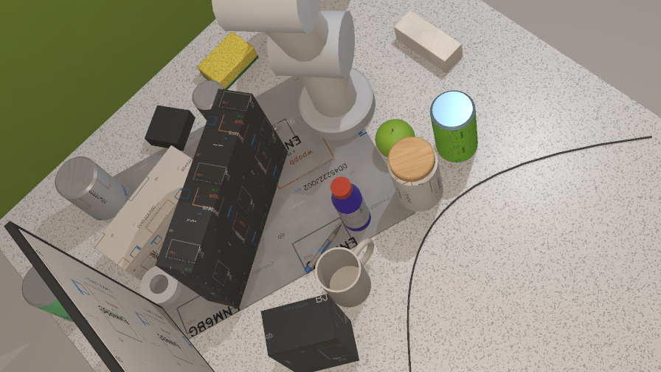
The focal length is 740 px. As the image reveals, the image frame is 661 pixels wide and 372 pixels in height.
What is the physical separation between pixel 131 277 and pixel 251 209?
0.823 ft

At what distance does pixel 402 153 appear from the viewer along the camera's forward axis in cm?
106.0

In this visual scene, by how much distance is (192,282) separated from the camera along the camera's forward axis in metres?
1.047

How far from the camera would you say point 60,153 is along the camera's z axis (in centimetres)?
151.6

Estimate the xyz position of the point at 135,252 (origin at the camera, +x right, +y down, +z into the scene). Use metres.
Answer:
(-0.305, 0.104, 1.162)

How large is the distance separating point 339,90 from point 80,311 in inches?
22.80

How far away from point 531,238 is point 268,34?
0.493 metres

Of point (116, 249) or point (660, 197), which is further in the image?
point (116, 249)

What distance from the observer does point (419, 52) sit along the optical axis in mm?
1262

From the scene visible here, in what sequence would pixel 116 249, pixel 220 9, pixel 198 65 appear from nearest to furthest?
1. pixel 220 9
2. pixel 116 249
3. pixel 198 65

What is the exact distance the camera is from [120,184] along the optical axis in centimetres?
128.0

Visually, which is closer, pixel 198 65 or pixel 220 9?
pixel 220 9

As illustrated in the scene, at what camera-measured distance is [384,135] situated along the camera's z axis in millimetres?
1164

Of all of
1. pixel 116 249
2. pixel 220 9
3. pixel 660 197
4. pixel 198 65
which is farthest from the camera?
pixel 198 65

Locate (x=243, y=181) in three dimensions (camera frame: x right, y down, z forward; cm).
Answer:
(-12.9, -0.7, 109.3)

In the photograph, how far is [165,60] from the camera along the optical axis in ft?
5.123

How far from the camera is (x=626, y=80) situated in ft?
6.565

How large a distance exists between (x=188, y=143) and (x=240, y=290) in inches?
11.68

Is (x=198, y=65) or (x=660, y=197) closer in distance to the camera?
(x=660, y=197)

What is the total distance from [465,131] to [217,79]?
0.461 meters

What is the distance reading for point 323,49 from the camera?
103.4 centimetres

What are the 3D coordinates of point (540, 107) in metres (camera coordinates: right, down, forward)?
(0.335, -0.126, 1.188)

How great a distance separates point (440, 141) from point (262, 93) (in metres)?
0.348
